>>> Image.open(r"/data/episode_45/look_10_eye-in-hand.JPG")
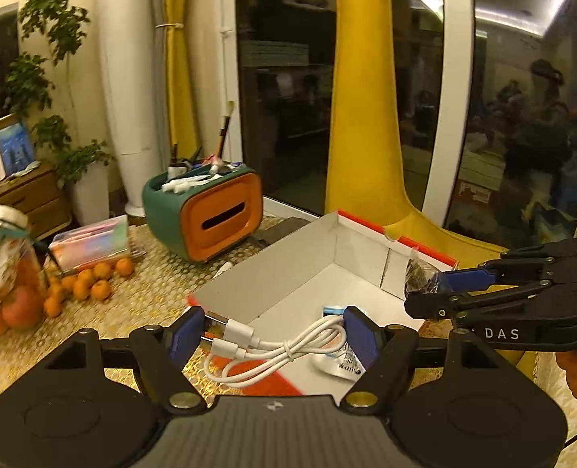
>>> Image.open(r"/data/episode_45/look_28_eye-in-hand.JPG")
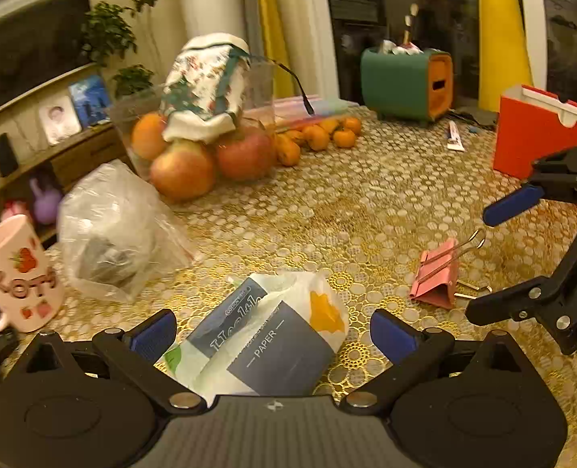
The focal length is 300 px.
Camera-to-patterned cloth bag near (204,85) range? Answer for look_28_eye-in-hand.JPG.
327 mm.
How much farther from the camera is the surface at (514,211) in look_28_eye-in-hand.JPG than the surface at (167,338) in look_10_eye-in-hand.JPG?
92 mm.
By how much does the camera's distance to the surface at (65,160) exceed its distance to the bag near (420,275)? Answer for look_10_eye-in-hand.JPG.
1008 mm.
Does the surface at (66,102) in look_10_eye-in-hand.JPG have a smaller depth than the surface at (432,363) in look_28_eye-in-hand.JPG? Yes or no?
No.
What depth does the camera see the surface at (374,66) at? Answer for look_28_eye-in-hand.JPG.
477 mm.
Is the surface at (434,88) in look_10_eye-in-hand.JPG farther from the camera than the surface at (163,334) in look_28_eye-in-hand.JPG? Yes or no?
Yes.
